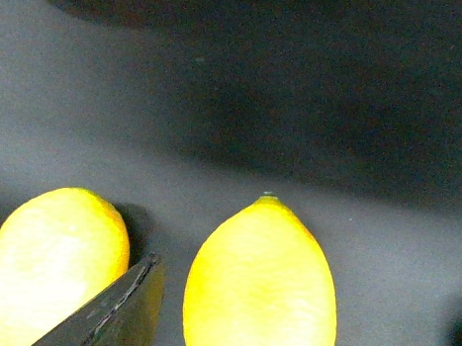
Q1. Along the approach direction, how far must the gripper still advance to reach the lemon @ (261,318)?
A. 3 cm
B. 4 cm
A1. A

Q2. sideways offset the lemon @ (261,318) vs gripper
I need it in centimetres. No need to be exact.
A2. 2 cm to the left

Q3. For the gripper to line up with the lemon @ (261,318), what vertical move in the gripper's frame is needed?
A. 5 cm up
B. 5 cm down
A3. B

